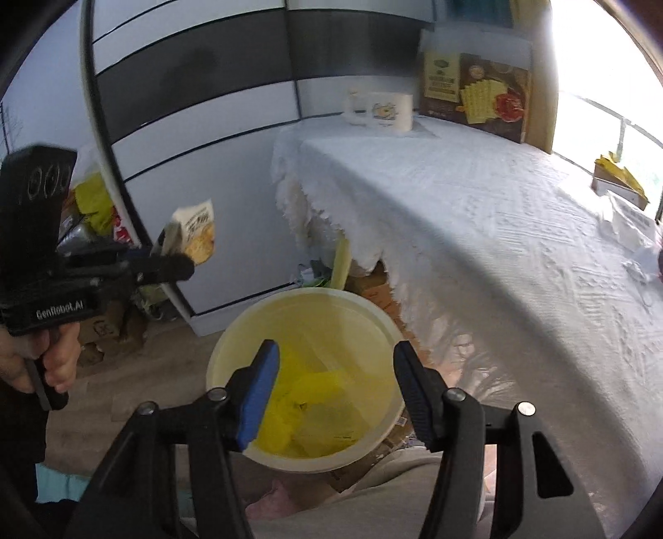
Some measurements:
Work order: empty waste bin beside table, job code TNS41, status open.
Tell which is farther away: the spot at [173, 298] or the spot at [298, 353].
Answer: the spot at [173, 298]
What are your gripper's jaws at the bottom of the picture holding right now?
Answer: They aren't holding anything; the jaws are open and empty.
how much farther is the crumpled yellow plastic bag near [315, 398] compared to the bin near [385, 328]
(in m)
Answer: 0.102m
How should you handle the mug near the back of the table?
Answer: Grip it gently and keep it upright so it doesn't get knocked or dropped.
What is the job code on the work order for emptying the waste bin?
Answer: The job code is TNS41.
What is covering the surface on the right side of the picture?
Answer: A white patterned tablecloth
how far between the spot at [157, 279] and the bin near [385, 328]
(in m)
Answer: 0.234m
